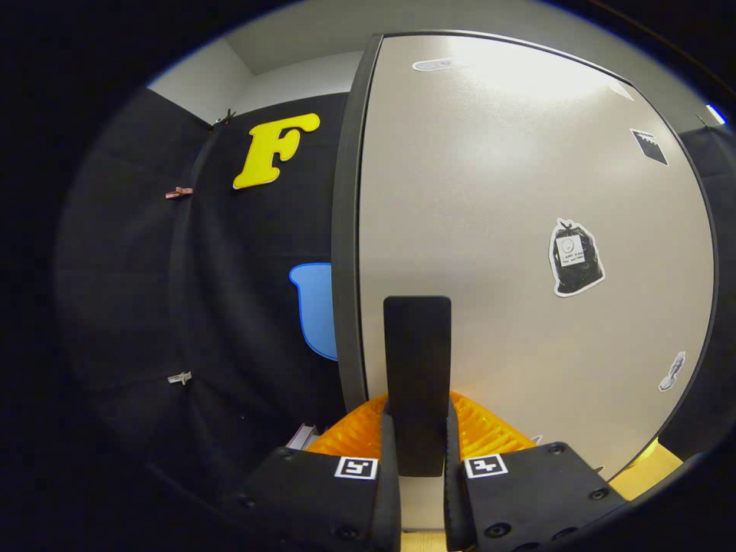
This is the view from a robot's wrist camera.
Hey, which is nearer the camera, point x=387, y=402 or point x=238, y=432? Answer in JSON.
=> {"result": "point x=387, y=402"}
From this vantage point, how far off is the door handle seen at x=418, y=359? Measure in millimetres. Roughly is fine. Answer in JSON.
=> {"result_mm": 96}
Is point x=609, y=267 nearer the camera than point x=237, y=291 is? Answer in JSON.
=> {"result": true}
